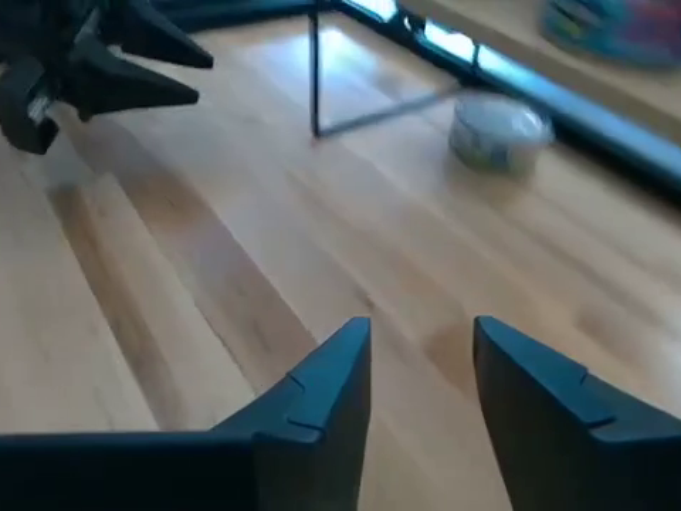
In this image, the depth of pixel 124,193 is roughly 34.7 cm.
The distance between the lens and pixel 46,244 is 30.7 cm.
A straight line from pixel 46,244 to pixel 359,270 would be 19.8 cm long.
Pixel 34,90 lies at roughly 28.5 cm from the camera.
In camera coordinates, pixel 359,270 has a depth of 30.3 cm.
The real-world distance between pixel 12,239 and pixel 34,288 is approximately 5.1 cm.
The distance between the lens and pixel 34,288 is 28.2 cm.
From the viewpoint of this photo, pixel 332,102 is 46.2 cm away.
